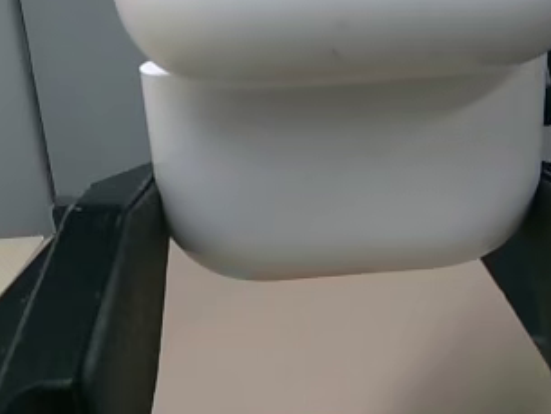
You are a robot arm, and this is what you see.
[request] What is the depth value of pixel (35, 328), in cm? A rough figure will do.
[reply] 6
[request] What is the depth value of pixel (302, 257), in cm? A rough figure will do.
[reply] 9
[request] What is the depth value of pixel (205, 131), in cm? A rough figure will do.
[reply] 8
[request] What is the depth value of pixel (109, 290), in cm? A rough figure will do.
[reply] 7
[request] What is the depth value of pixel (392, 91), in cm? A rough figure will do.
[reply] 8
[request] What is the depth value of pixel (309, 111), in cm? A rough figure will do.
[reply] 8
